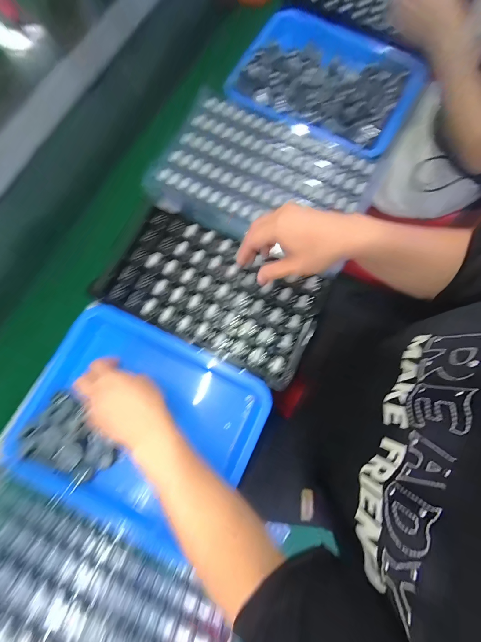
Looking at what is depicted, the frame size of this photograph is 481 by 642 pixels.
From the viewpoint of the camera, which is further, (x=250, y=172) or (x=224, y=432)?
(x=250, y=172)

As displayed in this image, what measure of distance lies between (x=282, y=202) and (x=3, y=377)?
2.348ft

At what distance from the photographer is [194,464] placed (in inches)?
12.89

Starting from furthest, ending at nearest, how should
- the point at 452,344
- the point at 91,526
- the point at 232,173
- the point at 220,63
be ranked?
1. the point at 220,63
2. the point at 232,173
3. the point at 91,526
4. the point at 452,344

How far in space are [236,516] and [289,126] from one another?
618mm

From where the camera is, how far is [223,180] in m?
0.462

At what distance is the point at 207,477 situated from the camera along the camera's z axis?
326mm

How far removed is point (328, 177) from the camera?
46.6 centimetres

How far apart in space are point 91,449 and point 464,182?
94.2 cm

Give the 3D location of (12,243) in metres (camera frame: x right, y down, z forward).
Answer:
(-0.552, -0.188, 0.644)

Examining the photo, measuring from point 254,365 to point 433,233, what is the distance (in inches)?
12.04

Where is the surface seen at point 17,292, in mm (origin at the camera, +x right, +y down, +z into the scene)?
(-547, -69, 650)

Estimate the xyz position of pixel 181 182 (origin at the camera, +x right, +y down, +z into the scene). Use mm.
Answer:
(-103, -241, 464)

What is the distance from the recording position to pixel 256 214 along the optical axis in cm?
44.8

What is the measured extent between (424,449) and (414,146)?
2.250 ft

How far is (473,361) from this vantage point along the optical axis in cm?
24.4

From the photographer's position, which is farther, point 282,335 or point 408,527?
point 282,335

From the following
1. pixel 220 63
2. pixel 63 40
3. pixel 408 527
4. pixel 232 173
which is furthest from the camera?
pixel 63 40

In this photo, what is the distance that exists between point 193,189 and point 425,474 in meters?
0.492

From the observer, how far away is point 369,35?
0.545 metres

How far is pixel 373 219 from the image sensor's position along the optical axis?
32.8 cm

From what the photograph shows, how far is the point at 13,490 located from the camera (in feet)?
1.158

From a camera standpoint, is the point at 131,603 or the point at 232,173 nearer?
the point at 131,603
